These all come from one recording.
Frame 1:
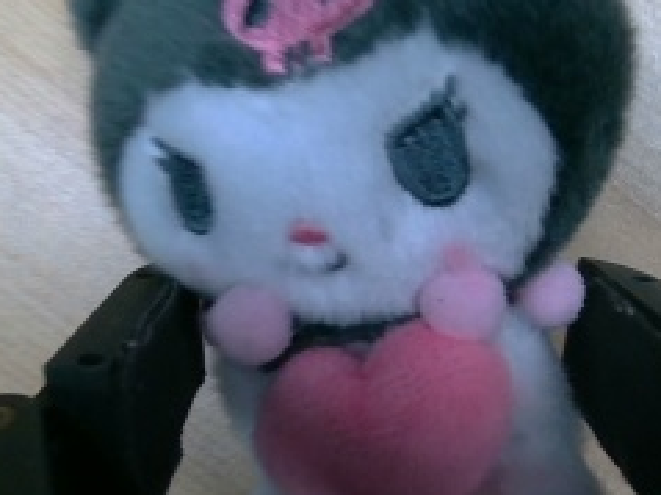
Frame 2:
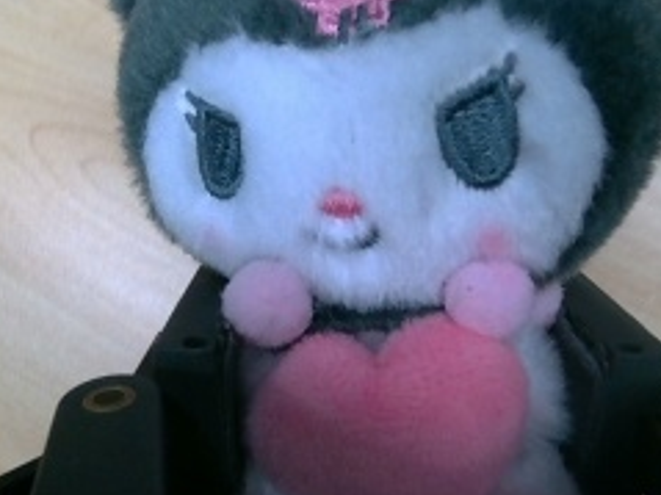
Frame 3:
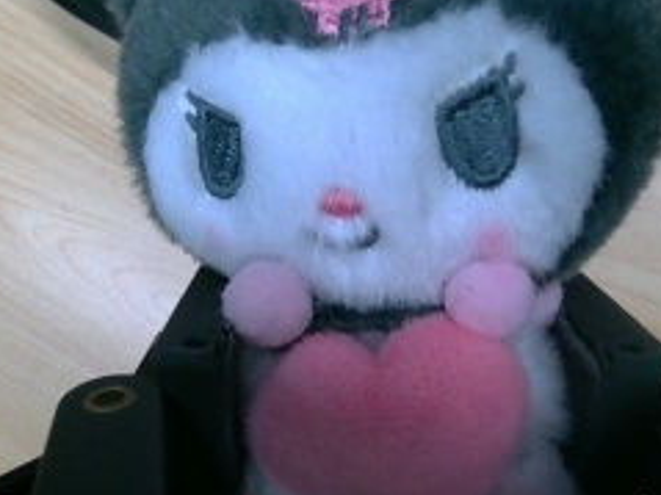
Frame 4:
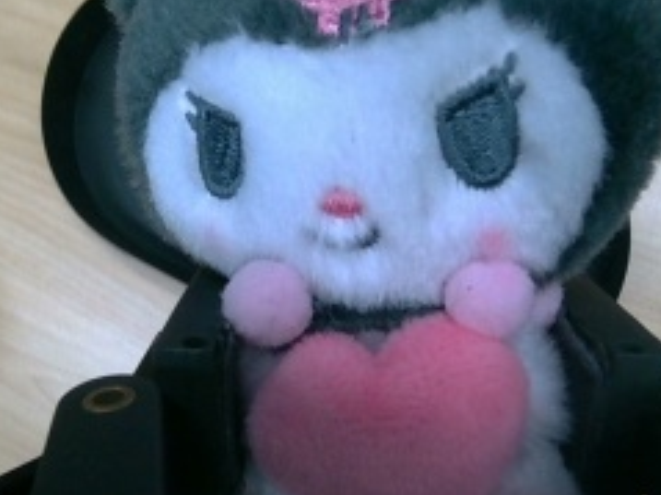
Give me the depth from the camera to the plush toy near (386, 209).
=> 7.3cm.
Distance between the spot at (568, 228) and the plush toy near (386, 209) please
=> 2.3cm.
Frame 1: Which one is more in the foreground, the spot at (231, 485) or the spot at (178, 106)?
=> The spot at (178, 106).
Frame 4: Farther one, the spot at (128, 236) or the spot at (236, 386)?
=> The spot at (128, 236).
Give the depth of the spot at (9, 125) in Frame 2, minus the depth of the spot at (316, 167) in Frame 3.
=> 13.2cm.
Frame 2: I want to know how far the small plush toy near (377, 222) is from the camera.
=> 7.3cm.
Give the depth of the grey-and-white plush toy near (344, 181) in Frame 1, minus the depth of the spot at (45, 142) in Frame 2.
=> -14.2cm.
